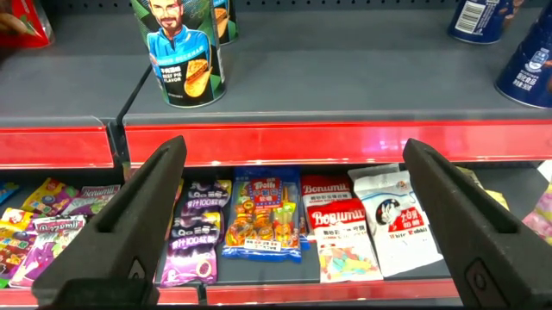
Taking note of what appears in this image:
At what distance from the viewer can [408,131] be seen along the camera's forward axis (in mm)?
262

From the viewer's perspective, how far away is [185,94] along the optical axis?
0.865ft

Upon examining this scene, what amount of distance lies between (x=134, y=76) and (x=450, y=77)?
1.179ft

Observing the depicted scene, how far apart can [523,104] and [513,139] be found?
4.1cm

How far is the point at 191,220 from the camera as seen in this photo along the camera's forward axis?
0.64 m

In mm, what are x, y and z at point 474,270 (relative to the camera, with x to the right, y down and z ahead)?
(58, 32, 81)

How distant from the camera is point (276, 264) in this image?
579 millimetres

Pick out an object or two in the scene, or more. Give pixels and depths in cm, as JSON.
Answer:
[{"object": "red shelf lip", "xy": [328, 142], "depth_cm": 26.4}]

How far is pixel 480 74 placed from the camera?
0.32 m

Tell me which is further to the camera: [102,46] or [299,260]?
[299,260]

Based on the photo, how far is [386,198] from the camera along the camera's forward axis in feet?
2.09

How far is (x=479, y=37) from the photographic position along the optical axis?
371 mm

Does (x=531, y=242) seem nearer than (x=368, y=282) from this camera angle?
Yes

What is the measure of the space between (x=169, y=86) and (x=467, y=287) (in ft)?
0.85

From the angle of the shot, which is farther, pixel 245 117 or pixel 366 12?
pixel 366 12

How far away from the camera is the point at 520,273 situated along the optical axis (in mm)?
66

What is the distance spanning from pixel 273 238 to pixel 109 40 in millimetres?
449

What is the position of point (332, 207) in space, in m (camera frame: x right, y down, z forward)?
(0.129, 0.106, 0.634)
